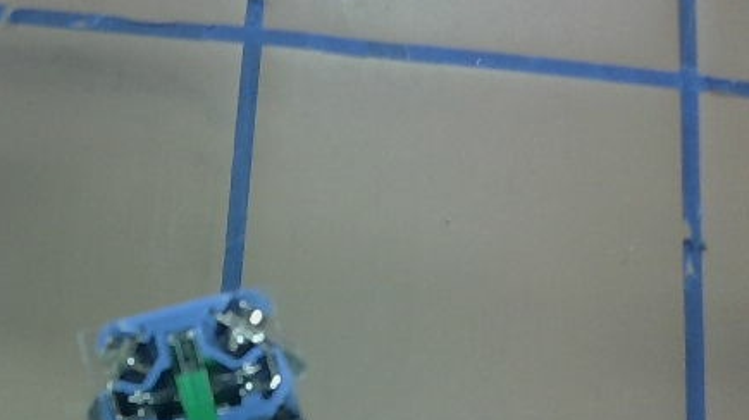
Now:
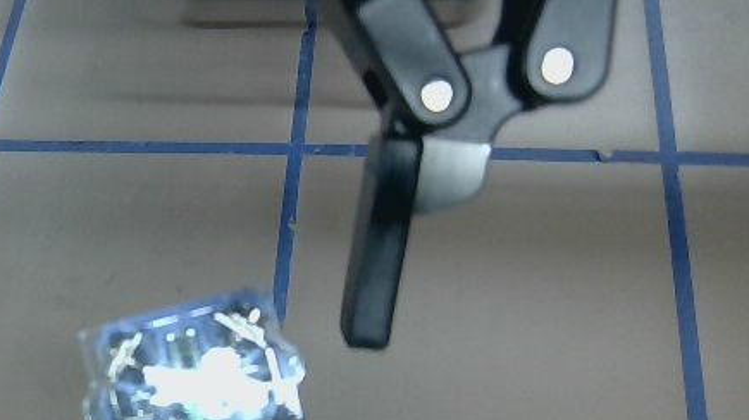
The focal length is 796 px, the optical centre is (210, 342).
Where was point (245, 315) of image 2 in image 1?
moved
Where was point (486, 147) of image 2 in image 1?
moved
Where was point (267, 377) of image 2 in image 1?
moved
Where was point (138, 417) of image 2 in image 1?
moved
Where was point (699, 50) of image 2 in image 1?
out of view
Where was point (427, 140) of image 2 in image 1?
moved
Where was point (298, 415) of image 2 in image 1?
moved
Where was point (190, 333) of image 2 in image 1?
moved
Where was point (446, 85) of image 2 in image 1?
moved
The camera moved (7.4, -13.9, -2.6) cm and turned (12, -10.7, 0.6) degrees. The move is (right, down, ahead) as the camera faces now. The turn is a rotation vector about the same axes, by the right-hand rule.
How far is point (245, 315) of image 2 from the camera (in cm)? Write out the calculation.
Same point in image 1: it moved, so can't triangulate
Depth: about 13.8 cm
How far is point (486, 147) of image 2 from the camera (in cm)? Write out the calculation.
Same point in image 1: it moved, so can't triangulate
Depth: about 13.4 cm
